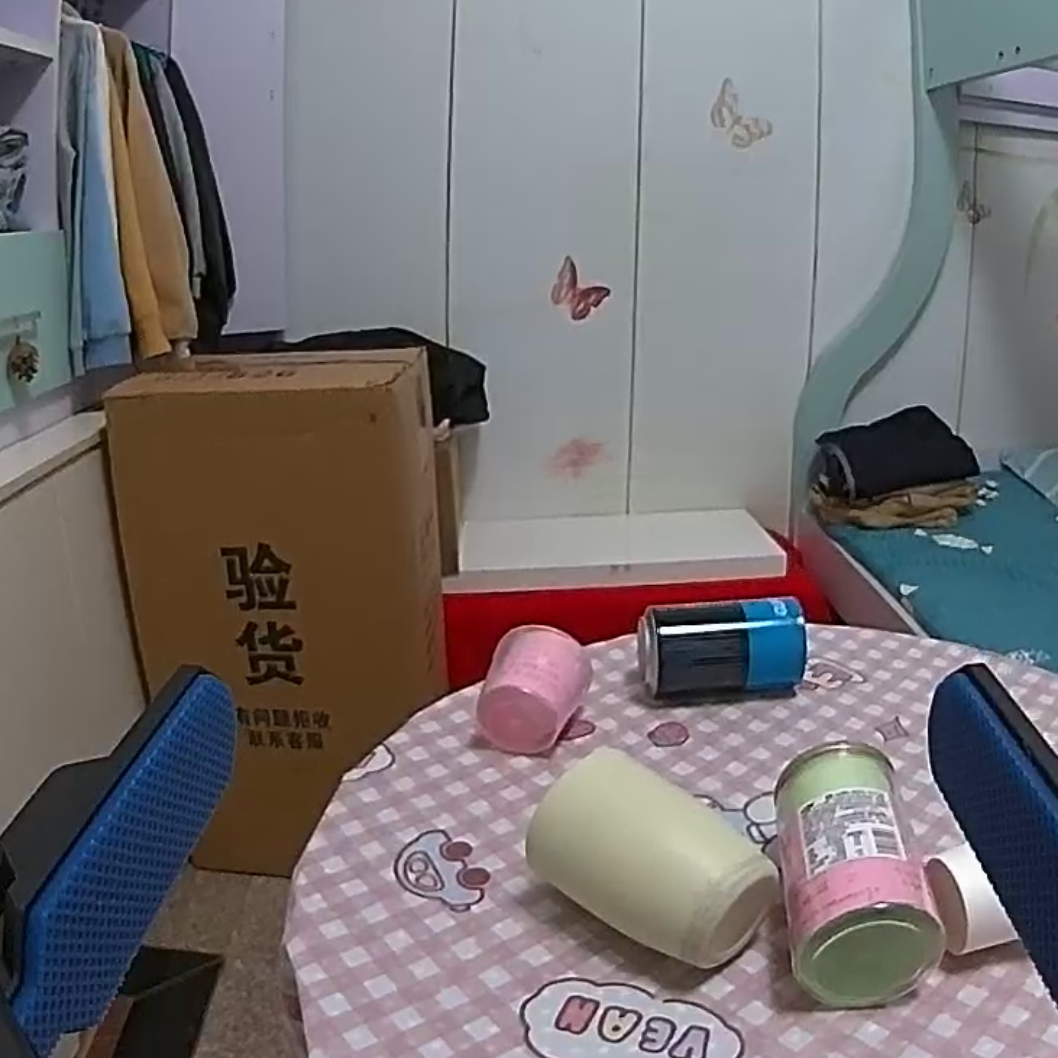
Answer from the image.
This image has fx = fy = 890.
1. From the camera's point of view, does the pink cup need to move closer or farther to get to the cardboard box located at 271,479?
farther
2. Is the pink cup narrow enough to fit between the fingers when they open to 0.08 meters?
Yes.
3. To reach the cardboard box located at 271,479, does the pink cup need to go left or right, judging by the image?
left
4. If the cardboard box located at 271,479 were slid to the pink cup, which way would it move in the image, down or up?
down
